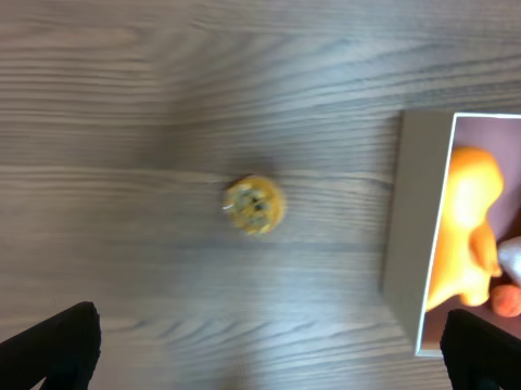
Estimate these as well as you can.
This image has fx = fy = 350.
> If the gripper's fingertips are the origin and the axes are the camera's (x right, y down, z forward), what are the orange toy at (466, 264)'s coordinates in inches?
6.4, 1.0, 7.9
